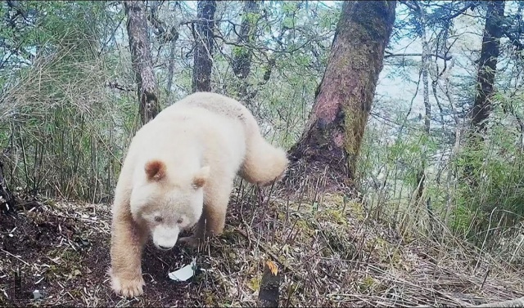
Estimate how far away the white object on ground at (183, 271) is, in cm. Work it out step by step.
Endpoints: (169, 277), (196, 262)
Real size ≈ 17.2 cm
Apparent size = sqrt((196 - 169)^2 + (277 - 262)^2) = 31 px
Focal length ≈ 530 px
Depth = focal length * real size / apparent size = 530 * 17.2 / 31 = 294.1 cm
